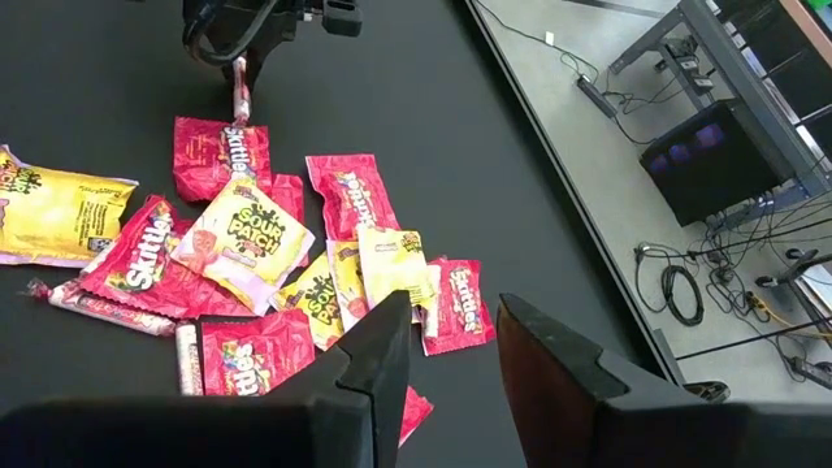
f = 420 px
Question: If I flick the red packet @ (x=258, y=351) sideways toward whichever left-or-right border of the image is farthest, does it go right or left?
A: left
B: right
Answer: B

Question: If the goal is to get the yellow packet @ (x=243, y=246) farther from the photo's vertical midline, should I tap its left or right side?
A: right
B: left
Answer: A

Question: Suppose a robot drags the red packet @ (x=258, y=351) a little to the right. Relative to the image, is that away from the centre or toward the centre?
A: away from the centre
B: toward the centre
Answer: B

